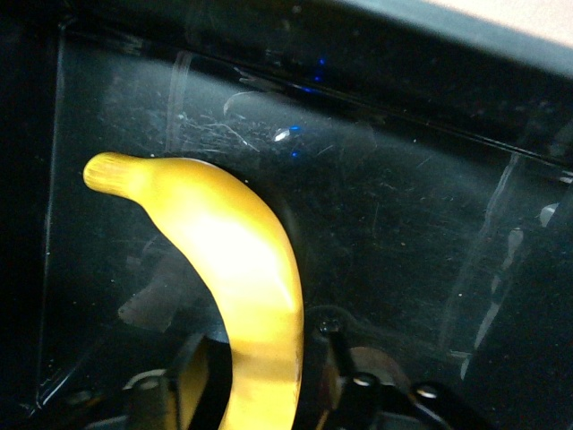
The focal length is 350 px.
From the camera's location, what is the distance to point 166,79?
146mm

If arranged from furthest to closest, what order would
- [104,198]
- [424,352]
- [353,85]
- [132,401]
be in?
[424,352] > [104,198] > [353,85] > [132,401]

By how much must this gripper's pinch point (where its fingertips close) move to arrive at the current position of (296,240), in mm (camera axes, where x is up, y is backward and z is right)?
(52, -2, 14)

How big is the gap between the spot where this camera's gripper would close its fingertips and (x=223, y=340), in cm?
3.5

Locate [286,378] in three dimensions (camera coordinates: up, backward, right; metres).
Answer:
(-0.070, -0.152, -0.001)

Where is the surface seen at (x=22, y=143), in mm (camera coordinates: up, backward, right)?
(31, -144, -111)

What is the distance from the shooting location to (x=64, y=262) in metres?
0.17

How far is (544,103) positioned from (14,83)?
0.20 m

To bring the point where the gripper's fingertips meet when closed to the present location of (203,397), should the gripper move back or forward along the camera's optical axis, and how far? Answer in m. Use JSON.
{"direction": "forward", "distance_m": 0.038}

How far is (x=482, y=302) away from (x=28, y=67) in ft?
0.75

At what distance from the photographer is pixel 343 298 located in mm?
177

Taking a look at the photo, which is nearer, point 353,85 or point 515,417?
point 353,85

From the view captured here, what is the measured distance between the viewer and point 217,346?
0.621 ft

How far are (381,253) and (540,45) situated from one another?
0.10m

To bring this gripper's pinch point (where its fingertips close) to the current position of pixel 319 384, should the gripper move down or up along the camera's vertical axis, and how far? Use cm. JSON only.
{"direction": "down", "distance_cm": 3.1}

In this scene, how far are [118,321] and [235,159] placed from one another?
4.36 inches

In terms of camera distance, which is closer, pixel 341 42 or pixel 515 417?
pixel 341 42

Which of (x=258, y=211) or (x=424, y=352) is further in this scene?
(x=424, y=352)

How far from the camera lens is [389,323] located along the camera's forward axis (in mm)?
181

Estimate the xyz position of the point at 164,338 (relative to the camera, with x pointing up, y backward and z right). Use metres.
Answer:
(-0.065, -0.189, -0.069)

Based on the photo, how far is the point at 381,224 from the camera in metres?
0.16

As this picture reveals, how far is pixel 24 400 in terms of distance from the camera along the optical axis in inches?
7.56

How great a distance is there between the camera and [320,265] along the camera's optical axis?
0.561 feet

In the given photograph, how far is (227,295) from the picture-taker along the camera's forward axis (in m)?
0.14

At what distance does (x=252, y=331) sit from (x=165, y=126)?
0.316 ft

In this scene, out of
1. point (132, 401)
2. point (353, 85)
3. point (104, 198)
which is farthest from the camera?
point (104, 198)

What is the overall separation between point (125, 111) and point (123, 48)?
25 mm
